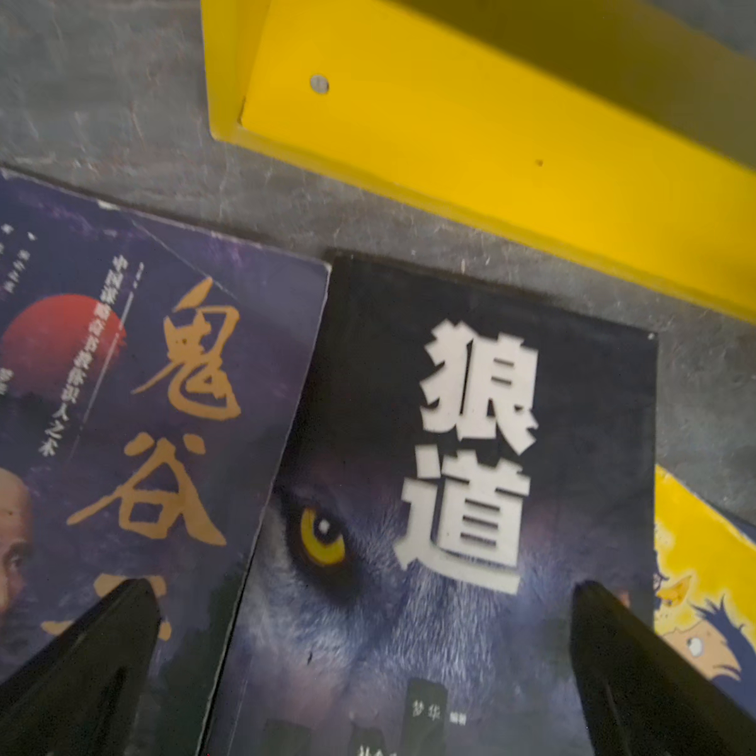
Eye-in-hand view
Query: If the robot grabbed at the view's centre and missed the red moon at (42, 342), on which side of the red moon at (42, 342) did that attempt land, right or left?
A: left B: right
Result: B
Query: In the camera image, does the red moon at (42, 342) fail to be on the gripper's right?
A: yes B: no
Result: A
